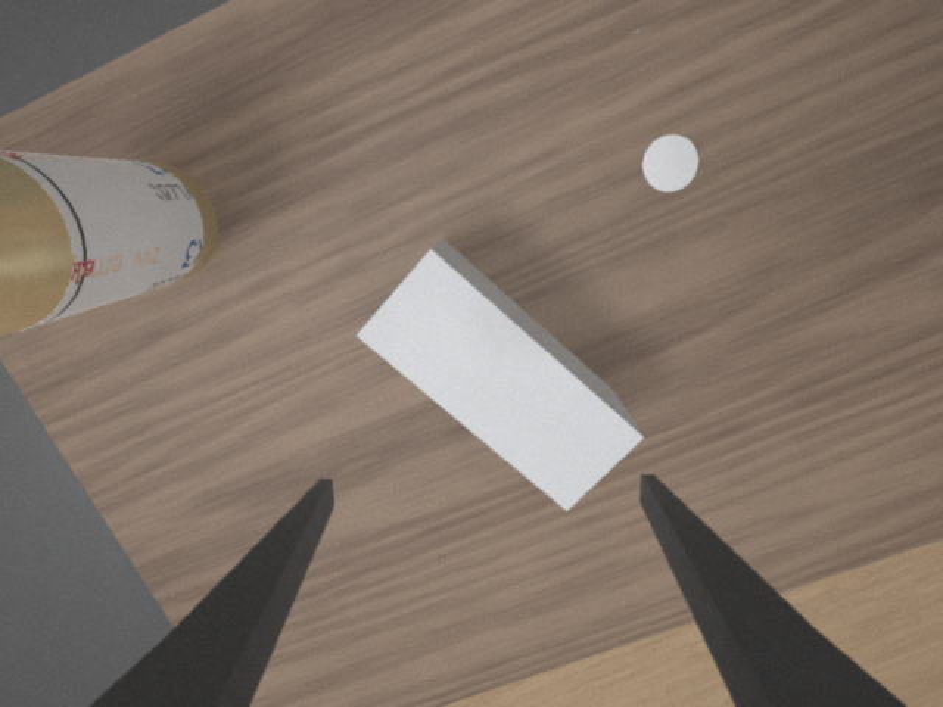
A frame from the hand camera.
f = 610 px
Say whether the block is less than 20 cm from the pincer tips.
Yes
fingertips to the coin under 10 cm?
No
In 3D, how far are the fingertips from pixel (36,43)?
28.0 cm
